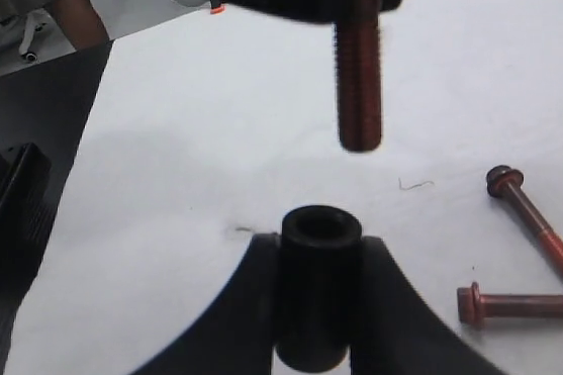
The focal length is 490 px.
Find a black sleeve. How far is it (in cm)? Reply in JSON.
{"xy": [315, 290], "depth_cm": 10.4}
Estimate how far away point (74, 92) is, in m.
0.501
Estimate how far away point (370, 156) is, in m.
0.325
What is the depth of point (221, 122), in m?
0.404
